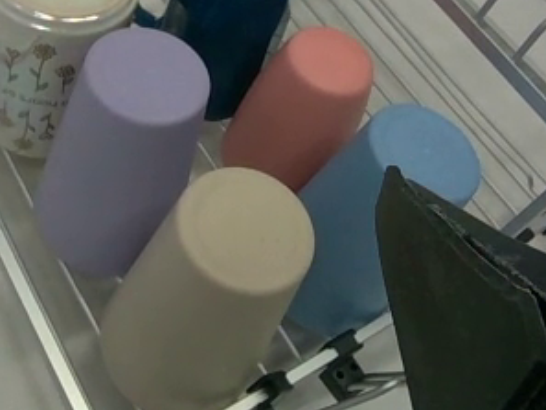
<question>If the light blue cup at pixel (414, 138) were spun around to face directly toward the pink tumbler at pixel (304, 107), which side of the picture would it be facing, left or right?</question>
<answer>left</answer>
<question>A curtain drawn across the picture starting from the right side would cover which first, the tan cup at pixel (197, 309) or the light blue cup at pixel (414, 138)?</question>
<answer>the light blue cup</answer>
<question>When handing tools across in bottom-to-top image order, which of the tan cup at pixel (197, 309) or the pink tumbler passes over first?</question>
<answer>the tan cup</answer>
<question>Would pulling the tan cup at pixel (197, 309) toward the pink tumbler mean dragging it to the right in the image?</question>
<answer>yes</answer>
